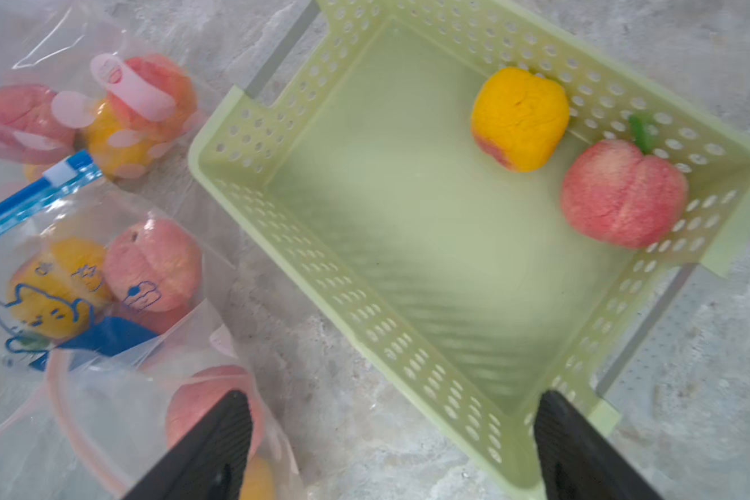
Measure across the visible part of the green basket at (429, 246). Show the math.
Physical size ≈ 22.4 cm
Opposite edges: (356, 347), (581, 41)
Size in pixels = √((581 - 356)² + (347 - 41)²) = 380 px
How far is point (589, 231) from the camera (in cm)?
26.1
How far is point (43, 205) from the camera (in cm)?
22.0
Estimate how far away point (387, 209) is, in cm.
32.5
